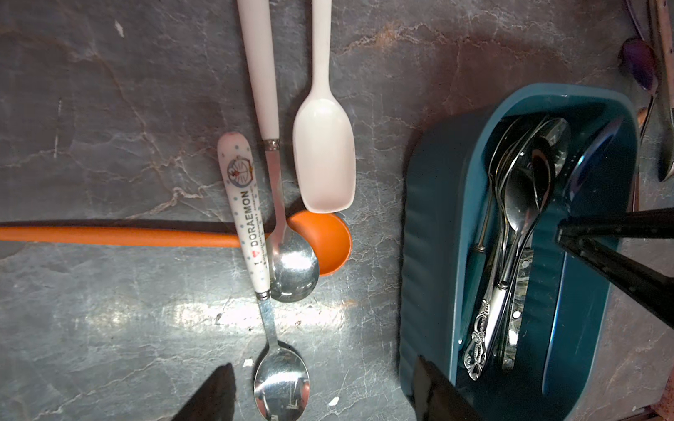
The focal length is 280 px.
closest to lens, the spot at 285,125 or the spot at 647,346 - the spot at 285,125
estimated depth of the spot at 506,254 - 9 inches
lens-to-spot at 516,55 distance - 9 inches
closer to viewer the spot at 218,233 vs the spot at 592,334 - the spot at 218,233
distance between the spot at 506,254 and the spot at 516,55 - 6 inches
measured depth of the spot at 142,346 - 6 inches
